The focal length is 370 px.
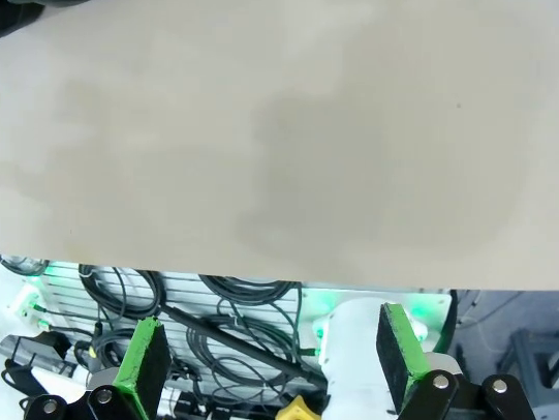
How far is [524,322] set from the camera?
145.3cm

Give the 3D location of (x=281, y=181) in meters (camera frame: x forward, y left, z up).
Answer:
(0.317, -0.002, 0.024)

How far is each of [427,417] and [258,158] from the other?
25.7 cm

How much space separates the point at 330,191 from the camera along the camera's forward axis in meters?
0.313

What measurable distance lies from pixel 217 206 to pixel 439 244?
207 mm

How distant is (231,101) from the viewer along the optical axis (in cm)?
28.7

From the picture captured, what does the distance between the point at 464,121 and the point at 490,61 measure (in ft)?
0.168

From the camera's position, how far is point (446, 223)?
305 millimetres

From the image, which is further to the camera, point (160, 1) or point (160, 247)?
point (160, 247)

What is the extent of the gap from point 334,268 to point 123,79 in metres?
0.261

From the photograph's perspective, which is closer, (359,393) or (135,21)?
(135,21)

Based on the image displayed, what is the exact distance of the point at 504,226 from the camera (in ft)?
0.958

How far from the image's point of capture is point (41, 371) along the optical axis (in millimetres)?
929

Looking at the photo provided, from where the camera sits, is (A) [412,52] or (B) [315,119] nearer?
(A) [412,52]

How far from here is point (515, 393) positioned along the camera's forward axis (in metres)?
0.078

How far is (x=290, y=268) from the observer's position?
14.50 inches

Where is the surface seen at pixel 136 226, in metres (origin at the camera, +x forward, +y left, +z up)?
(0.381, 0.152, -0.016)
